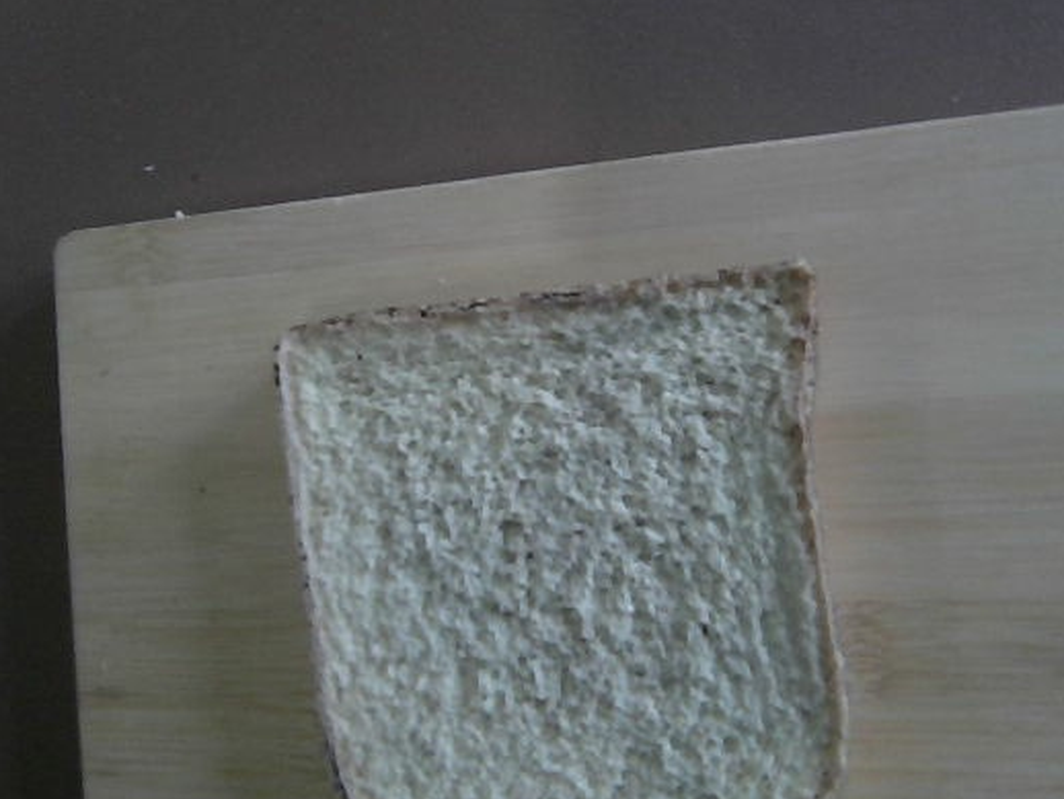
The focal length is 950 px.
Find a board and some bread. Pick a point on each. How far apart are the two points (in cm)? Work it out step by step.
Board: pixel (1030, 270), depth ≈ 18.4 cm
Bread: pixel (555, 510), depth ≈ 18.5 cm
Difference across the image ≈ 10.3 cm
Depth difference = 18.5 - 18.4 = 0.1 cm
Total distance = sqrt(difference across the image^2 + depth difference^2) = sqrt(10.3^2 + 0.1^2) = 10.3 cm
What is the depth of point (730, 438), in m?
0.181
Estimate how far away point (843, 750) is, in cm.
17.8
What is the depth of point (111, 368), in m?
0.229
